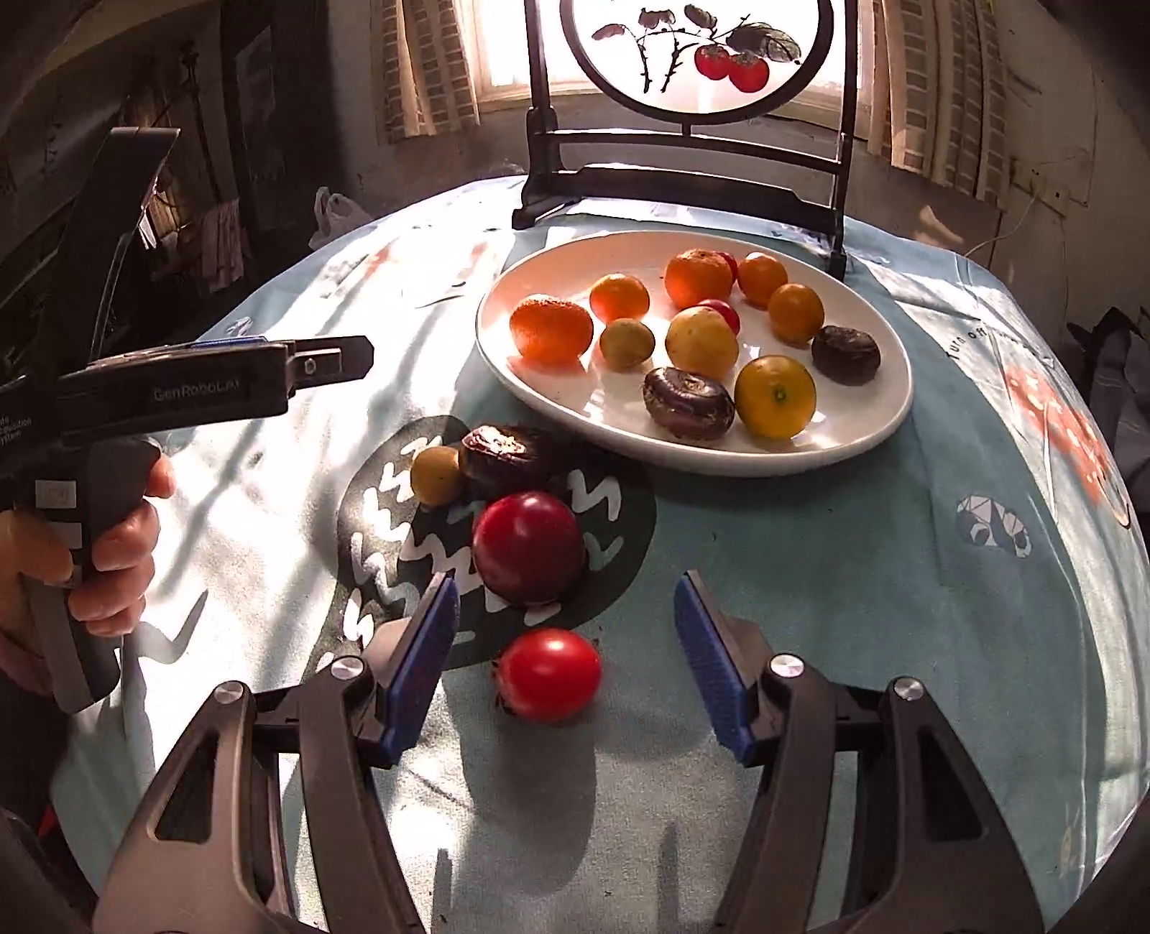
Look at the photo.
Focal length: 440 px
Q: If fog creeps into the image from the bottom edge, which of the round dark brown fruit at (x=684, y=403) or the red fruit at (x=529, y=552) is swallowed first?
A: the red fruit
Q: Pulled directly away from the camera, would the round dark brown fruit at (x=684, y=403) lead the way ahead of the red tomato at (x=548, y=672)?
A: yes
